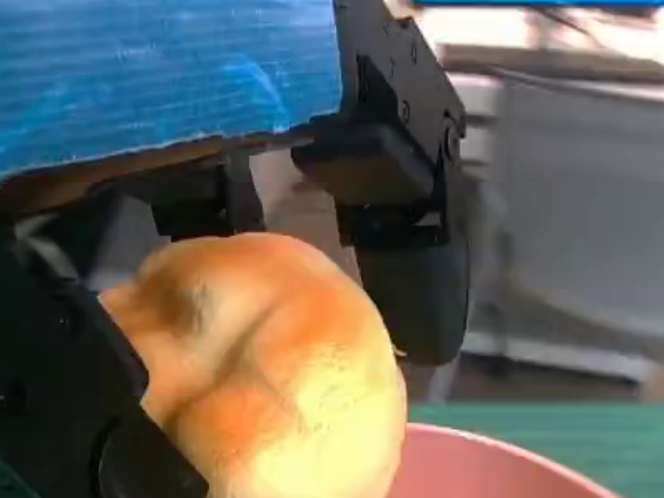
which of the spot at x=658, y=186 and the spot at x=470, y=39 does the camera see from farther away The spot at x=470, y=39.
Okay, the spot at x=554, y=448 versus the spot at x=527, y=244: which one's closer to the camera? The spot at x=554, y=448.
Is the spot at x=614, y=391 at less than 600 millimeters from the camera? Nope.
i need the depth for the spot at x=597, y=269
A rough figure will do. Roughly 986 millimeters.
